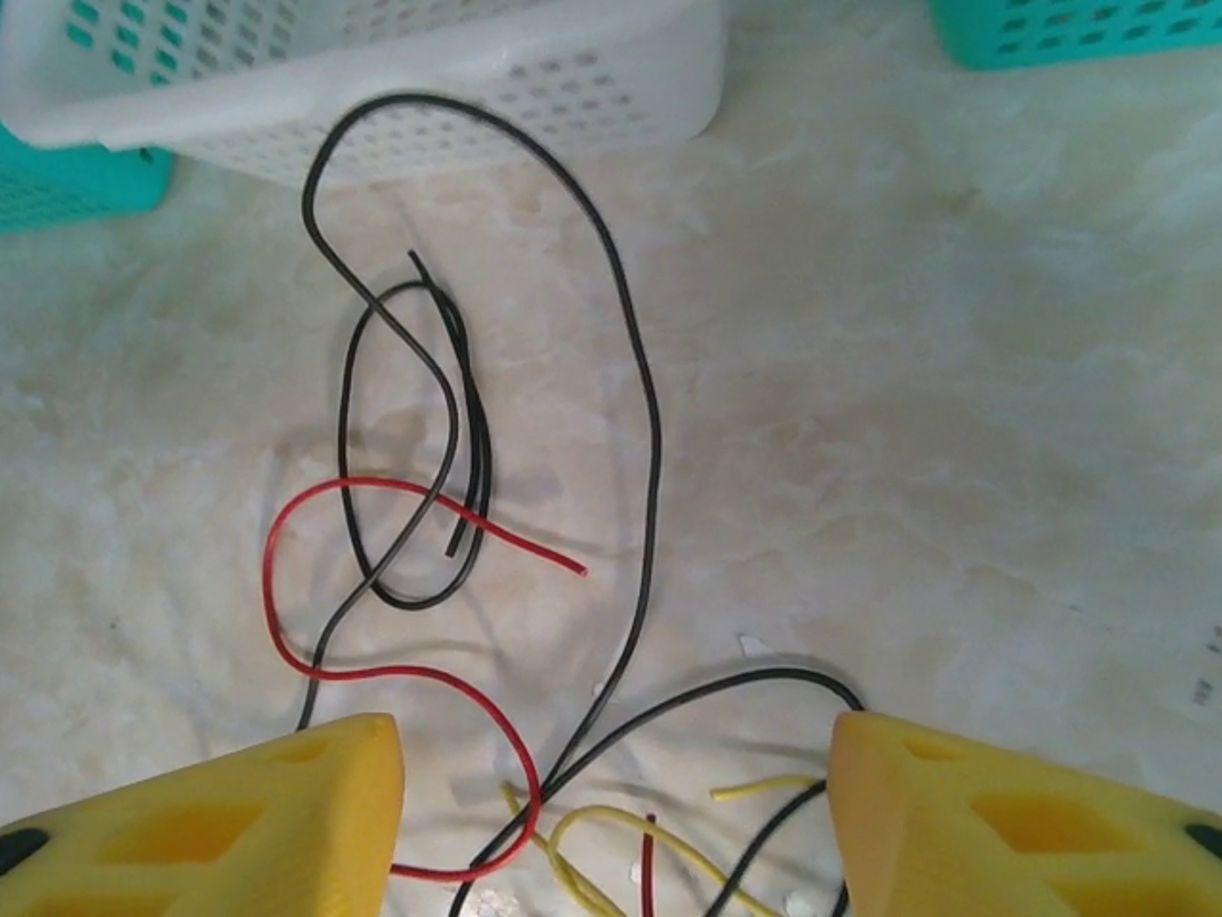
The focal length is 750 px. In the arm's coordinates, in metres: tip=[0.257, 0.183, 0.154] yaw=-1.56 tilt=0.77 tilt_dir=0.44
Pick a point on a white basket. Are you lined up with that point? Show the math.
White basket: at (235, 85)
Going straight down, the gripper lands at: (792, 687)
Error right in the image ≈ -0.125 m
Error up in the image ≈ 0.163 m
Image right, in the arm's axes = (cos(yaw), sin(yaw)) = (cos(-1.56), sin(-1.56)) = (0.011, -1.000)
Image up, in the arm's axes = (-sin(yaw), cos(yaw)) = (1.000, 0.011)
Move = error right · image right + error up · image up = -0.125 · (0.011, -1.000) + 0.163 · (1.000, 0.011) = (0.162, 0.127) m
Target = tip + move = (0.257, 0.183) + (0.162, 0.127) = (0.419, 0.310) m
Length of the move = √(0.162² + 0.127²) = 0.206 m
Lined up (within 0.02 m)? 0.206 ≥ 0.02, so no
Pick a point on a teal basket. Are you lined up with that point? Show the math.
Teal basket: at (986, 33)
Going straight down, the gripper lands at: (792, 687)
Error right in the image ≈ 0.070 m
Error up in the image ≈ 0.182 m
Image right, in the arm's axes = (cos(yaw), sin(yaw)) = (cos(-1.56), sin(-1.56)) = (0.011, -1.000)
Image up, in the arm's axes = (-sin(yaw), cos(yaw)) = (1.000, 0.011)
Move = error right · image right + error up · image up = 0.070 · (0.011, -1.000) + 0.182 · (1.000, 0.011) = (0.183, -0.068) m
Target = tip + move = (0.257, 0.183) + (0.183, -0.068) = (0.440, 0.115) m
Length of the move = √(0.183² + (-0.068)²) = 0.195 m
Lined up (within 0.02 m)? 0.195 ≥ 0.02, so no
